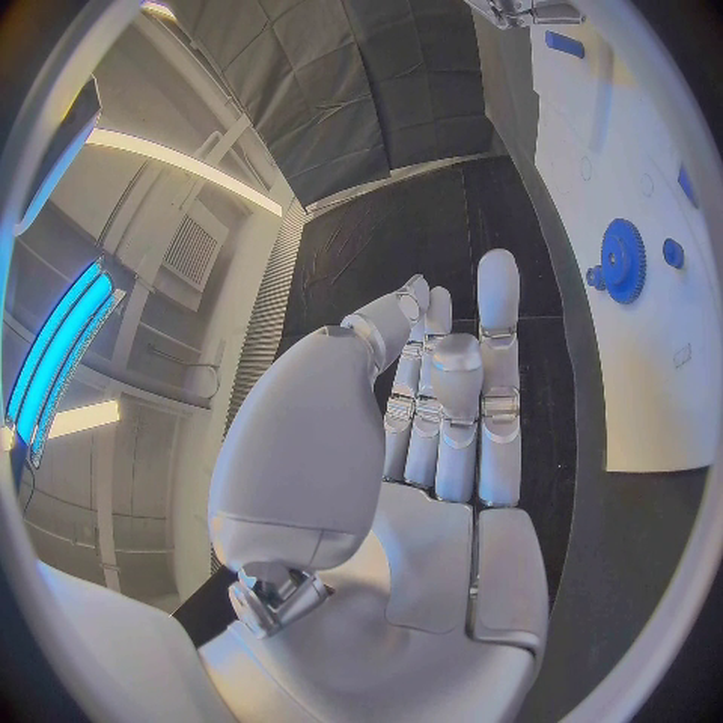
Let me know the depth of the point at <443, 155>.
Approx. 82 centimetres.
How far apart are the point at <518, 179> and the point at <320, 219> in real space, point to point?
Approx. 115 centimetres.
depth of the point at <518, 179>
Approx. 63 centimetres.
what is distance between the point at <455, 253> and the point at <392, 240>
Approx. 30 centimetres.
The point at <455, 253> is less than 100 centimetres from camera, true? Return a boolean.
True
